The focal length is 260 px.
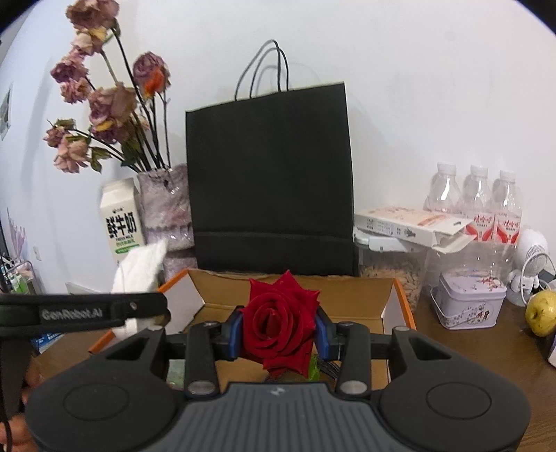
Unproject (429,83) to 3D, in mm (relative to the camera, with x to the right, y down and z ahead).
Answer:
(242, -269, 299)

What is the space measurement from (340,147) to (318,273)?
17.2 cm

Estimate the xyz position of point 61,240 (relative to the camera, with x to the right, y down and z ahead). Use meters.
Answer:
(-0.919, -0.043, 0.806)

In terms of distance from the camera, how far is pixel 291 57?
0.354 meters

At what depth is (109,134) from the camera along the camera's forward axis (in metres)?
0.302

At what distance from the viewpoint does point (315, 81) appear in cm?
36.0

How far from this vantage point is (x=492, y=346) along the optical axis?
0.802ft

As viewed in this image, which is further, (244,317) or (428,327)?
(428,327)

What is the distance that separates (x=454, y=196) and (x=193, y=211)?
419 millimetres

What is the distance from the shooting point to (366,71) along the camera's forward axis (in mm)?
328

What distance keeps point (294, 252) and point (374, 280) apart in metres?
0.117

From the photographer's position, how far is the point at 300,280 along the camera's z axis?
35.8 centimetres

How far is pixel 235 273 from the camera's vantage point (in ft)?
1.279

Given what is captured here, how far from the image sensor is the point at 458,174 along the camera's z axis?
0.338 m

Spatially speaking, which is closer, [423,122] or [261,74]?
[423,122]

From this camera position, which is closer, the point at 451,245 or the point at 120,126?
the point at 451,245

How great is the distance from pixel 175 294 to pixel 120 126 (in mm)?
271

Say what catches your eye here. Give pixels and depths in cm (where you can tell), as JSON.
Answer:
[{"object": "red rose", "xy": [280, 323], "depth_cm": 11.7}, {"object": "green apple", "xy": [540, 313]}, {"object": "tissue pack", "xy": [141, 268], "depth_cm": 19.4}, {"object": "tin", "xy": [469, 301], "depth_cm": 27.6}]
